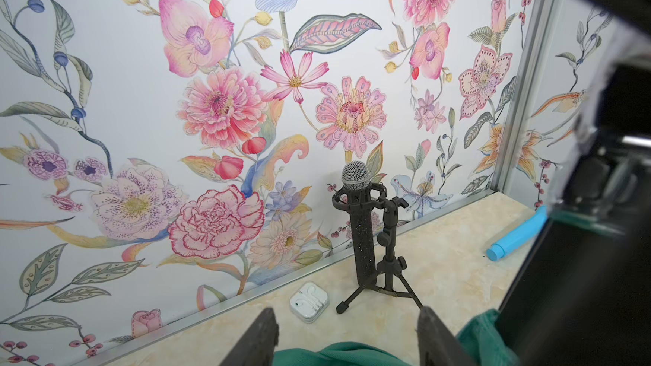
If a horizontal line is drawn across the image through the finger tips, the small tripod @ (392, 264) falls above it.
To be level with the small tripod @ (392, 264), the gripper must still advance 0.254 metres.
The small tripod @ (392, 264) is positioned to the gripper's right.
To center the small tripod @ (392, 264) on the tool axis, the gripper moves 0.075 metres to the right and 0.220 metres down.
